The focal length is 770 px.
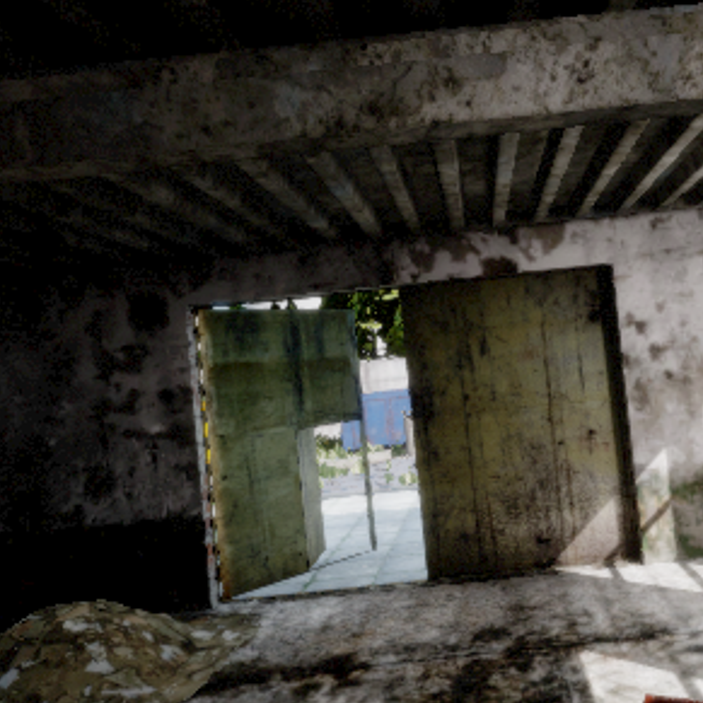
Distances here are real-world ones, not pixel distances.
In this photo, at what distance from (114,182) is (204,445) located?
15.6ft

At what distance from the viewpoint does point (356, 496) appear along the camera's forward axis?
19.3 m

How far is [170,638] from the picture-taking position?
28.5ft

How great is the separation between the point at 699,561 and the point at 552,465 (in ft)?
7.22

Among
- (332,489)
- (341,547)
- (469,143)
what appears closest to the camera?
(469,143)

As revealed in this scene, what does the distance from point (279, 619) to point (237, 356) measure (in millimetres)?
3602

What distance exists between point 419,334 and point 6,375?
17.5ft

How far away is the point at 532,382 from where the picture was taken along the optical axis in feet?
32.8

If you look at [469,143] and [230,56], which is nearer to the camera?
[230,56]

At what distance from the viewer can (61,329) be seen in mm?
10757

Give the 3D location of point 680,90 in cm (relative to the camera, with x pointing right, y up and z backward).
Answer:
(165, 131, -366)

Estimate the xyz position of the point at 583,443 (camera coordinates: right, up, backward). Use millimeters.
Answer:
(3076, -1221, -9856)

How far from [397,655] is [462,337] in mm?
4198

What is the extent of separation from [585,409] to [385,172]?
186 inches

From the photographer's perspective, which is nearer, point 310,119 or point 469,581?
point 310,119

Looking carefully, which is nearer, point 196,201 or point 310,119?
point 310,119

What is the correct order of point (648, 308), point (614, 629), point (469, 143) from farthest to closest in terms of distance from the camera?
point (648, 308)
point (614, 629)
point (469, 143)

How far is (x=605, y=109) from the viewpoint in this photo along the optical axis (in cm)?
377

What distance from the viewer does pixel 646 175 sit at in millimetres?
7535

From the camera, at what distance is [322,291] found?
1020cm

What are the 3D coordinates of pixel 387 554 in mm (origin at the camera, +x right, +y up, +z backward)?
(638, -3260, -12496)

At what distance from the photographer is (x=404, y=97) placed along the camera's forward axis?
152 inches

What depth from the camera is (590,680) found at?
6.28 metres
